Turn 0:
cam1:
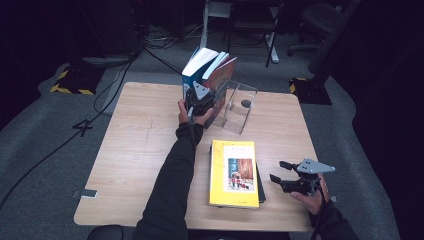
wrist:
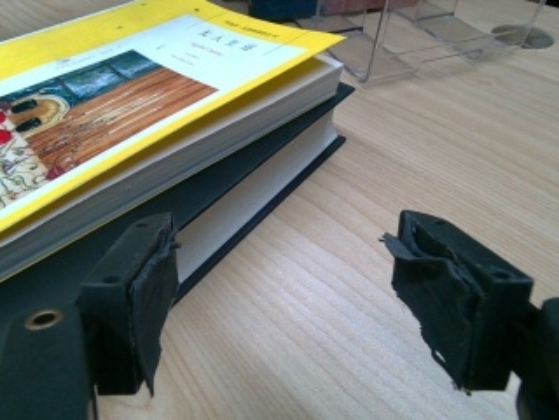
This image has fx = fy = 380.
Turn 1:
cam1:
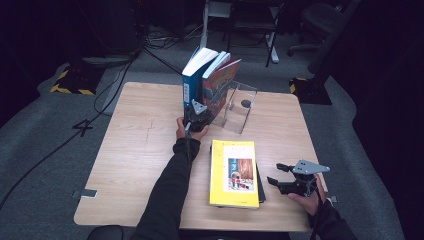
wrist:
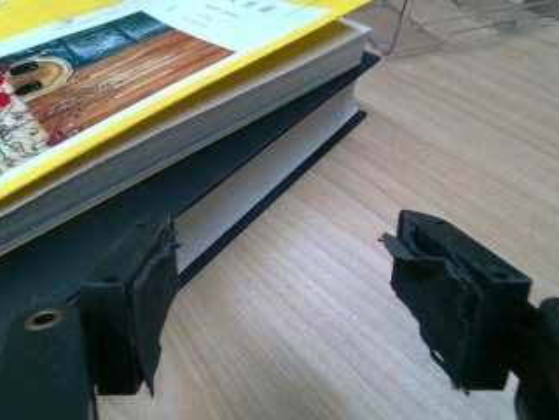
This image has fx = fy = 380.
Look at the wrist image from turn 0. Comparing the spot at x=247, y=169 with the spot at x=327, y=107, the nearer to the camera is the spot at x=247, y=169.
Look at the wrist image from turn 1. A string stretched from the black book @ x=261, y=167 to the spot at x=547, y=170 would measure 0.148 meters.
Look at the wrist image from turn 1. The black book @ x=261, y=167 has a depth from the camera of 0.164 meters.
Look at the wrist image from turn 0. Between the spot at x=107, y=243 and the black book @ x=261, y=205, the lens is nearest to the spot at x=107, y=243.
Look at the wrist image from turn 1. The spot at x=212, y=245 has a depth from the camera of 0.160 meters.
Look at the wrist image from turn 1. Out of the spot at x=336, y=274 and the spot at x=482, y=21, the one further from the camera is the spot at x=482, y=21.
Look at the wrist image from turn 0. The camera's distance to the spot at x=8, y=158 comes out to 0.138 meters.
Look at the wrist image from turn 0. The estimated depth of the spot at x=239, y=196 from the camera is 0.174 meters.
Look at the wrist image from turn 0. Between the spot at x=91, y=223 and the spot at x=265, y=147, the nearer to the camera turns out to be the spot at x=91, y=223.
